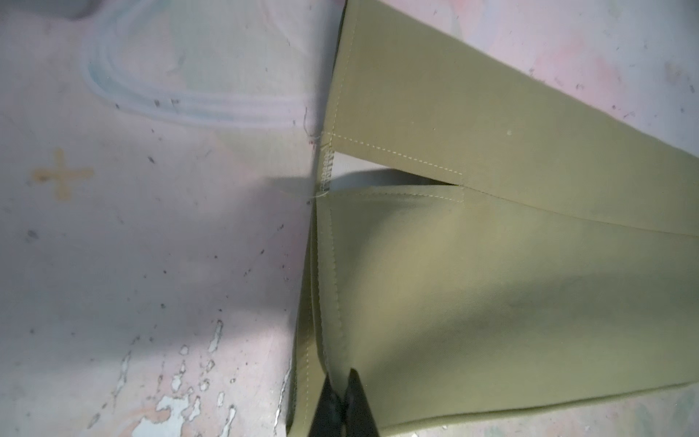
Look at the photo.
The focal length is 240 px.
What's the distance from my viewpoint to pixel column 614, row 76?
23.6 cm, roughly.
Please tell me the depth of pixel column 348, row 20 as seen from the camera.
Around 15.9 cm.
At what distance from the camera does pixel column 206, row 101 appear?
Its depth is about 13.8 cm.
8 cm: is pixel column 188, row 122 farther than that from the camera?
Yep
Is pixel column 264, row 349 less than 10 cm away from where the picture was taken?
Nope
